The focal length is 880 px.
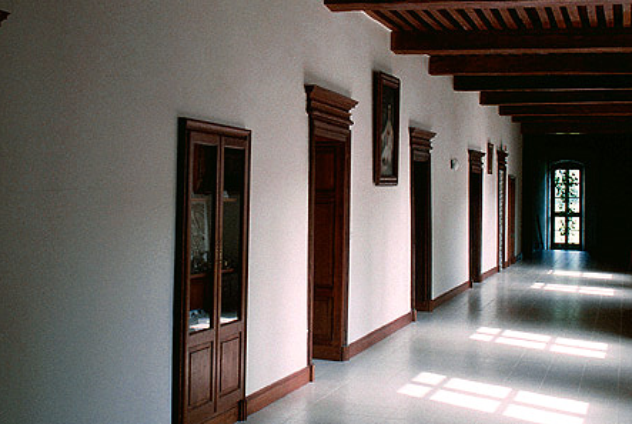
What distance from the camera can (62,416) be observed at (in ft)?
14.8

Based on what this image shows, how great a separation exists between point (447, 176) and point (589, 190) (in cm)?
1520

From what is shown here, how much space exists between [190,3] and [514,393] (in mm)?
4396

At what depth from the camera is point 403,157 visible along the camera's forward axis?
37.5 feet

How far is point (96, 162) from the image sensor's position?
468 centimetres

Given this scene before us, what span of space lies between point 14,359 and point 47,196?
2.62ft

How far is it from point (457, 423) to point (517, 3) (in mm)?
3738

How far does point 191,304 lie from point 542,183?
23.7m

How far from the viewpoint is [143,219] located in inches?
204

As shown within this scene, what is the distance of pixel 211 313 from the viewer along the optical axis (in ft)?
19.9

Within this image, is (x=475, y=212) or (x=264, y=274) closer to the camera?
(x=264, y=274)

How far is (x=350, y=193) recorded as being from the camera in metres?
9.17

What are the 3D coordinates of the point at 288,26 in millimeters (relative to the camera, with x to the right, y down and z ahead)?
(-228, -1573, 7378)

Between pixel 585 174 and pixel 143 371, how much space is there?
24.8 meters

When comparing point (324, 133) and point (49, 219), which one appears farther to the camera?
point (324, 133)

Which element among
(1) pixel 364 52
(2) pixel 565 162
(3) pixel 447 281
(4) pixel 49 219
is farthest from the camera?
(2) pixel 565 162

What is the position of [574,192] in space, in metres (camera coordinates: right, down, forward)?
(8.14, -0.66, 28.55)

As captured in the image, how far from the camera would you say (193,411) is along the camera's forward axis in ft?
19.2

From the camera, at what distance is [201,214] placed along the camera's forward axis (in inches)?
233

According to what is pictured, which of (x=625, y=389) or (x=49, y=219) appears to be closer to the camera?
(x=49, y=219)

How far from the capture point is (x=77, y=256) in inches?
179

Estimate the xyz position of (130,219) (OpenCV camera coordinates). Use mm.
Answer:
(-1077, 43, 5047)

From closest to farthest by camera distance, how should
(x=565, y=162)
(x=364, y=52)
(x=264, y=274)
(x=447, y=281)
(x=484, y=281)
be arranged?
(x=264, y=274) < (x=364, y=52) < (x=447, y=281) < (x=484, y=281) < (x=565, y=162)
